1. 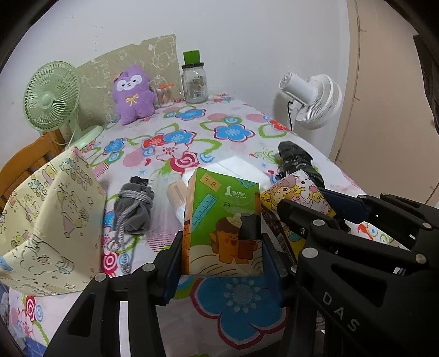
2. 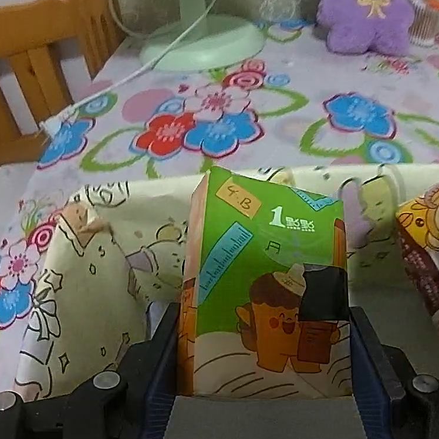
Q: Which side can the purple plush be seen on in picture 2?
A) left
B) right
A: B) right
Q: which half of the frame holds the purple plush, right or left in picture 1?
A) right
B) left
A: B) left
